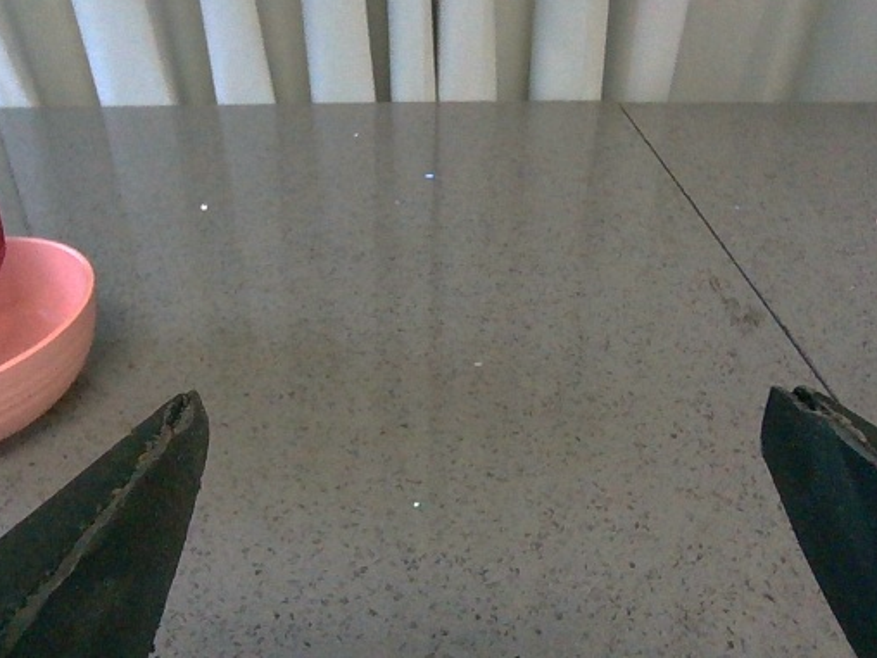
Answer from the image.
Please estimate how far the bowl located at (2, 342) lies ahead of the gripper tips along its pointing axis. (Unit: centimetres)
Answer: 20.8 centimetres
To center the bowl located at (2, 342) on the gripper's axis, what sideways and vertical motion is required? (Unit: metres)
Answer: left by 0.220 metres, then down by 0.150 metres
